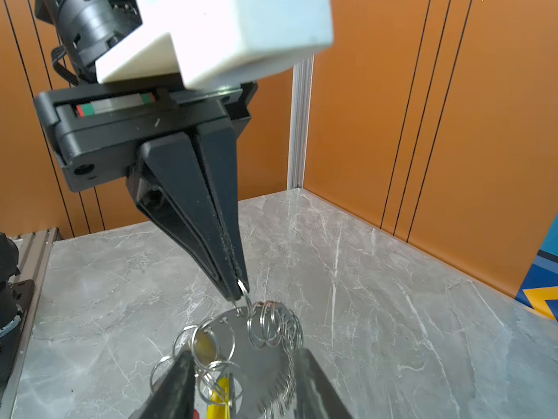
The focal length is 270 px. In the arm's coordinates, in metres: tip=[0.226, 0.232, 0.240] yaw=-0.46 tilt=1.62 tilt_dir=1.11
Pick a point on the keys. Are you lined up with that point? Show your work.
Keys: pixel (221, 396)
Spot straight below the gripper: (241, 361)
Error right in the image ≈ -0.010 m
Error up in the image ≈ 0.020 m (measured in the arm's xy plane; from this camera angle, the point appears below the landing spot)
Image right, in the arm's axes = (cos(yaw), sin(yaw)) = (cos(-0.46), sin(-0.46)) = (0.896, -0.444)
Image up, in the arm's axes = (-sin(yaw), cos(yaw)) = (0.444, 0.896)
Move = error right × image right + error up × image up = -0.010 × (0.896, -0.444) + 0.020 × (0.444, 0.896) = (0.000, 0.022) m
Goal = tip + move = (0.226, 0.232) + (0.000, 0.022) = (0.226, 0.254) m
Distance to move = √(0.000² + 0.022²) = 0.022 m
Lined up (within 0.02 m)? 0.022 ≥ 0.02, so no
